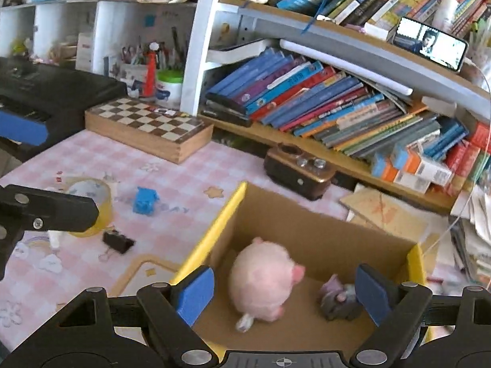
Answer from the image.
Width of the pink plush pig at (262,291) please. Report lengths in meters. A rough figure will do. 0.07
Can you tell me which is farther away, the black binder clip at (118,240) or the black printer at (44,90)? black printer
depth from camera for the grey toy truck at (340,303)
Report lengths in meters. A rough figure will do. 0.35
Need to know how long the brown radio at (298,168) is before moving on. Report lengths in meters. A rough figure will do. 0.14
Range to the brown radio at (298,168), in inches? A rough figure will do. 22
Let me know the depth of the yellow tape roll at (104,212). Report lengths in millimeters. 369
